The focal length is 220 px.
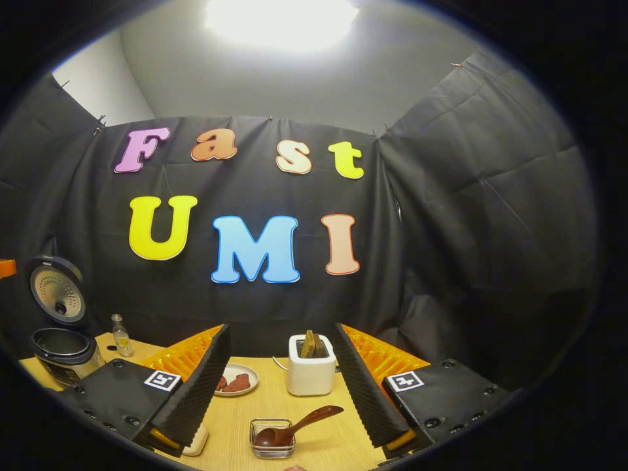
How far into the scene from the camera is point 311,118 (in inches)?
93.69

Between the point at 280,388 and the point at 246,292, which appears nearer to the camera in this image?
the point at 280,388

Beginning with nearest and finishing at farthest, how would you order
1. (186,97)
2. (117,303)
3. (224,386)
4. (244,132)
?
(224,386) < (117,303) < (244,132) < (186,97)

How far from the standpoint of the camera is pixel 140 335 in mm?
582

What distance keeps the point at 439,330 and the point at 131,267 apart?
1.353 m

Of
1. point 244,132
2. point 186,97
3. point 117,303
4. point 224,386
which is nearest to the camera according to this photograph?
point 224,386

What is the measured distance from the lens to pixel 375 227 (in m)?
0.982

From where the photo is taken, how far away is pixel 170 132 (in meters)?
0.769

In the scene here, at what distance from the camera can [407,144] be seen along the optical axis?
98.2 centimetres

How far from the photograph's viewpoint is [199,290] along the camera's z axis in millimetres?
724

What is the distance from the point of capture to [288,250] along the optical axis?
863mm

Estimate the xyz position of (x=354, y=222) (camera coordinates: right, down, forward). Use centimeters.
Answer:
(19.6, -7.2, 98.8)

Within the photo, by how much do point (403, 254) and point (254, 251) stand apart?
2.305 feet

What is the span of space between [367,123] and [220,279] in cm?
274.8

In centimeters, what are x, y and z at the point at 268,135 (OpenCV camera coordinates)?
(-22.3, -60.5, 98.4)

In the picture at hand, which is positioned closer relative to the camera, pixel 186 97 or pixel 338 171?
pixel 338 171

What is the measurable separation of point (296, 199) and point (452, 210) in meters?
0.693

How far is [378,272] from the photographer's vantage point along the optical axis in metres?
0.924

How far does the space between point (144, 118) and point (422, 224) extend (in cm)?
343.8

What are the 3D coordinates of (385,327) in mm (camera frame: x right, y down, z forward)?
(347, 474, 850)

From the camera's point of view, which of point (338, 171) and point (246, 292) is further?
point (338, 171)

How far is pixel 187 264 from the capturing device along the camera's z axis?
0.728 meters

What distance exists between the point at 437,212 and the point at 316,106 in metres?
2.246
